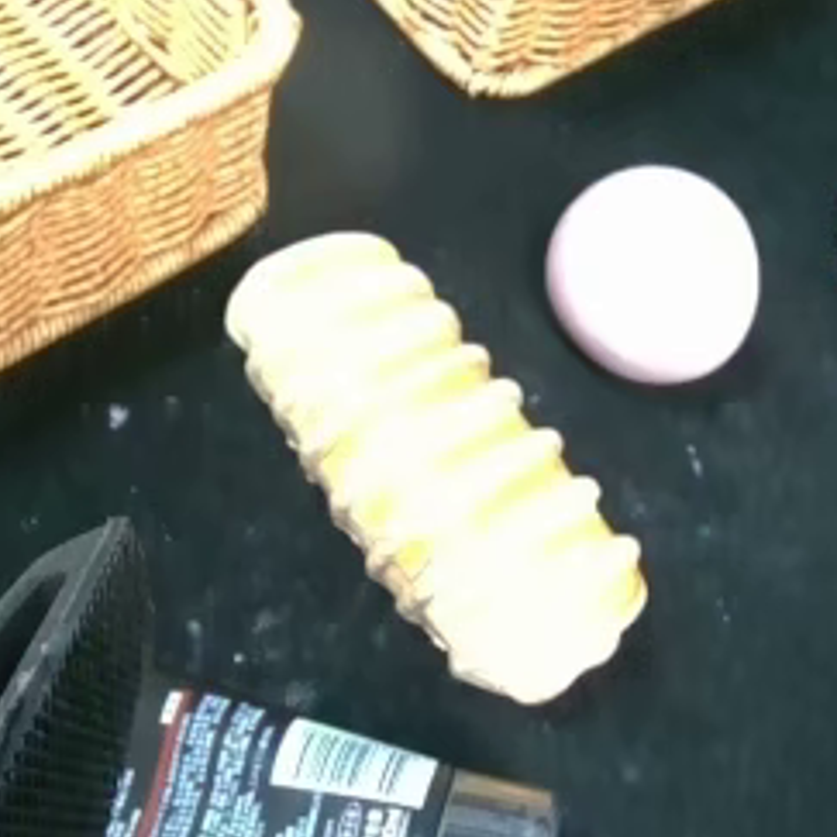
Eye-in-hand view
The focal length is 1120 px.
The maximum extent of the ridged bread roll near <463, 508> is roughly 5.7 inches.
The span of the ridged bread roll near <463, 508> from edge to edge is 2.4 inches.
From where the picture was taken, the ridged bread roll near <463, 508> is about 11.4 inches away.
